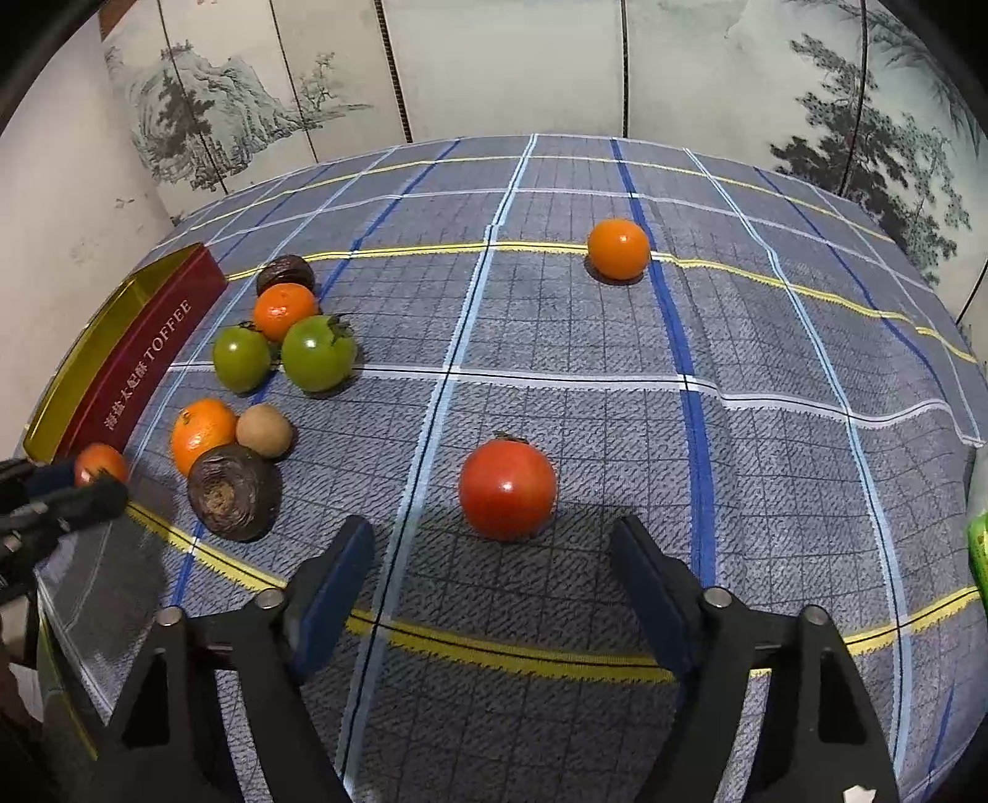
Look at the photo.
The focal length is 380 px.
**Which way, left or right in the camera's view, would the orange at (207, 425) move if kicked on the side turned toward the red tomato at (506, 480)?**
left

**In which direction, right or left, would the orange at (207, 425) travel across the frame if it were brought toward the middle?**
right

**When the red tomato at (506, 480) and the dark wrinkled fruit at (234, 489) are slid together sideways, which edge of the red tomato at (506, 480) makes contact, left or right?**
left

